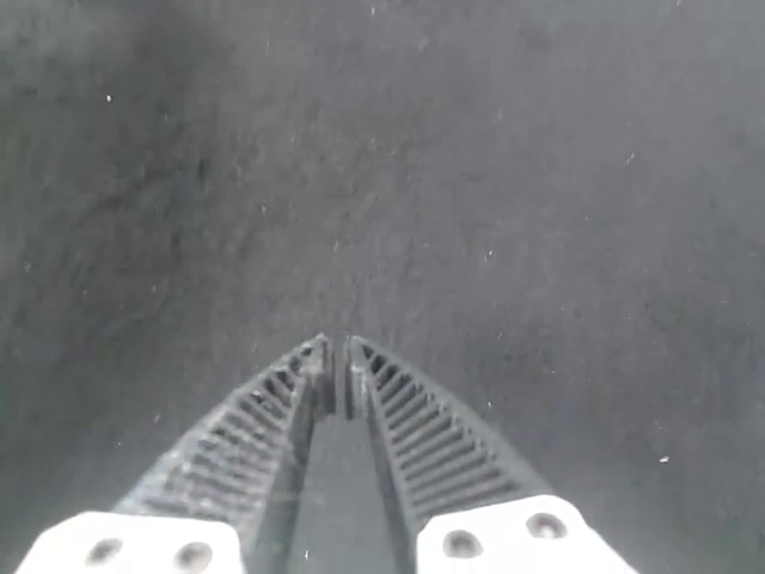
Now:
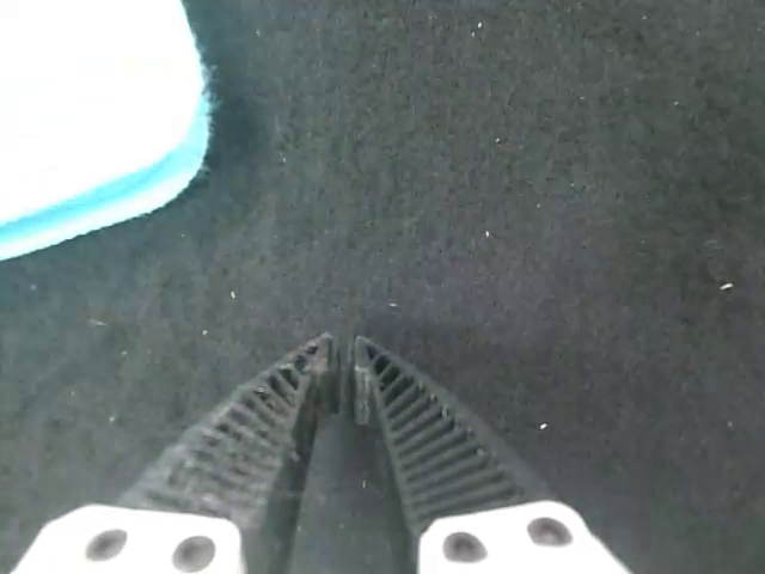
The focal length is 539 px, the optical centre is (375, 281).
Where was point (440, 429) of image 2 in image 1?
on the gripper
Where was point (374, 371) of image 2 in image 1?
on the gripper
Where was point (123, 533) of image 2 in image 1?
on the gripper
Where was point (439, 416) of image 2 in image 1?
on the gripper
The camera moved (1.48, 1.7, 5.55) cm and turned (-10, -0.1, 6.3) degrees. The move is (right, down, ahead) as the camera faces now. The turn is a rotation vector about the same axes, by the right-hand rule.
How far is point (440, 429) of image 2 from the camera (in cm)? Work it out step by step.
Match in image 1: it moves with the camera, so can't triangulate
Depth ≈ 10.1 cm
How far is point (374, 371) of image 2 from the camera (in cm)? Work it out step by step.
Match in image 1: it moves with the camera, so can't triangulate
Depth ≈ 11.8 cm
